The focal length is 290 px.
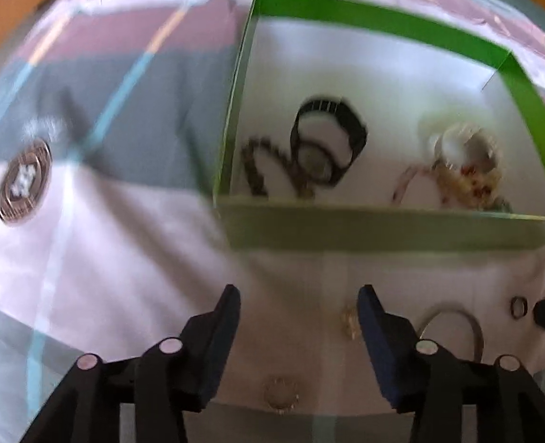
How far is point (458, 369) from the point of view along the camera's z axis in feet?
0.197

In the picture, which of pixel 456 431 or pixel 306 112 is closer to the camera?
pixel 456 431

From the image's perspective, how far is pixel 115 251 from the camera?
0.173m

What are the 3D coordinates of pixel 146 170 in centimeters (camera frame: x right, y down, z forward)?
(-9.4, -3.8, 20.2)

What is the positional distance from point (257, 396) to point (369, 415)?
7.1cm

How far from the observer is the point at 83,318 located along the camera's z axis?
0.527 feet

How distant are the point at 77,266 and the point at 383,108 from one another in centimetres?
27.8

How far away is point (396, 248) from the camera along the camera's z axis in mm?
178

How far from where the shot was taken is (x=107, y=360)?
0.498 feet

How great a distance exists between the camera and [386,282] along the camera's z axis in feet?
0.585

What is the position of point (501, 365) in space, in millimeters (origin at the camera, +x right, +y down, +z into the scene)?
(64, 42, 57)

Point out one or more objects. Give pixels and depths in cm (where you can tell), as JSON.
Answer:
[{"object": "black watch", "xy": [329, 138]}, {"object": "thin bangle", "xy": [463, 324]}, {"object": "dark ring", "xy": [519, 308]}, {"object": "round brooch", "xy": [281, 393], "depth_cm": 15.2}, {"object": "bedspread", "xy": [59, 247], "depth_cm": 17.7}, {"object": "green-walled box", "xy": [392, 230], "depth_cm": 14.3}]

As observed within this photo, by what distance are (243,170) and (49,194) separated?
0.168 metres

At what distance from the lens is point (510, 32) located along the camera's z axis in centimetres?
36.8

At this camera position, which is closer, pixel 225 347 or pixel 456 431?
pixel 456 431

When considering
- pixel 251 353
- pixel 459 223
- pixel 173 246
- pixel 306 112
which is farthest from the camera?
pixel 306 112

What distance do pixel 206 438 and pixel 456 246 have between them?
20.7cm

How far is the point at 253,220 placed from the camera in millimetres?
136
